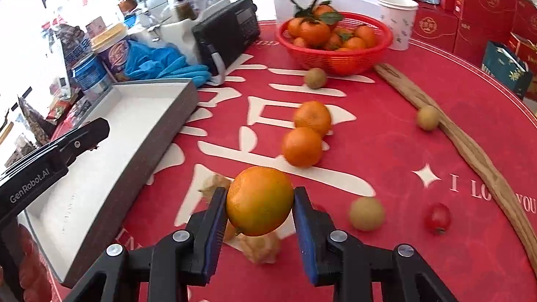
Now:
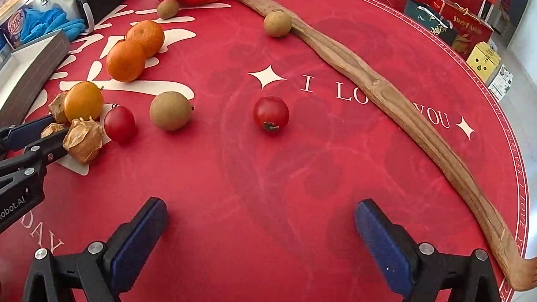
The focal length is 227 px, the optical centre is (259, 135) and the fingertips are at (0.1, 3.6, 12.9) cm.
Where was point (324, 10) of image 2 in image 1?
[450, 92]
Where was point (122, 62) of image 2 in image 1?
[306, 151]
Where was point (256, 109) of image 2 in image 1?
[430, 215]
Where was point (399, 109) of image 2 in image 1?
[509, 204]
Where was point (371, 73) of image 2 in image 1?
[494, 171]
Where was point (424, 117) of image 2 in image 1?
[522, 207]
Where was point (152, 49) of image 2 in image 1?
[323, 133]
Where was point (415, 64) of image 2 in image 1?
[517, 151]
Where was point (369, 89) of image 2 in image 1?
[493, 188]
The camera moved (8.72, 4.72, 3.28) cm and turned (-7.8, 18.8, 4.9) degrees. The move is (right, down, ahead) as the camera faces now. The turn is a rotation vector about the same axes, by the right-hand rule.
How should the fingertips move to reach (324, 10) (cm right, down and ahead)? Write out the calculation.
In image 1: (450, 92)
Lens distortion: too large to triangulate
Estimated depth ~ 25.3 cm
Right of the camera ~ 8.3 cm
Down from the camera ~ -16.2 cm
From the fingertips = (right, down, depth) - fingertips = (8.3, -16.2, 25.3) - (0.1, 3.6, 12.9) = (8.2, -19.8, 12.4) cm
Between the fingers? no
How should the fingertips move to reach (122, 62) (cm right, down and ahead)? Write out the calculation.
In image 1: (306, 151)
Lens distortion: too large to triangulate
Estimated depth ~ 15.1 cm
Right of the camera ~ -11.1 cm
Down from the camera ~ -5.9 cm
From the fingertips = (right, down, depth) - fingertips = (-11.1, -5.9, 15.1) - (0.1, 3.6, 12.9) = (-11.2, -9.5, 2.2) cm
Between the fingers? no
